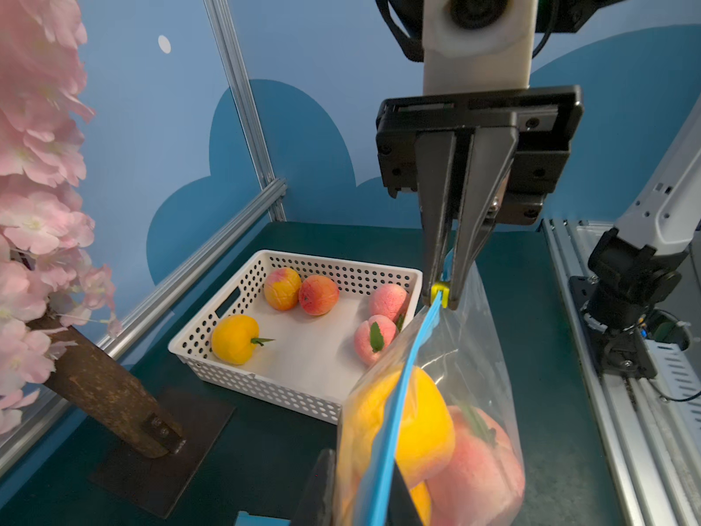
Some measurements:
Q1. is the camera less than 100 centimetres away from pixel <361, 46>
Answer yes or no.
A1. yes

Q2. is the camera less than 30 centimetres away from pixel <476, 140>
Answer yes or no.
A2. yes

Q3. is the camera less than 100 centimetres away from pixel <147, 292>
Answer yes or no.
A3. yes

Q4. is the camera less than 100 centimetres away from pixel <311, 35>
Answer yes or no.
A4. yes

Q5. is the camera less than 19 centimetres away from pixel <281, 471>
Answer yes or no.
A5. no

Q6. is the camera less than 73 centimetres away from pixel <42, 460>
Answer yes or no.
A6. yes

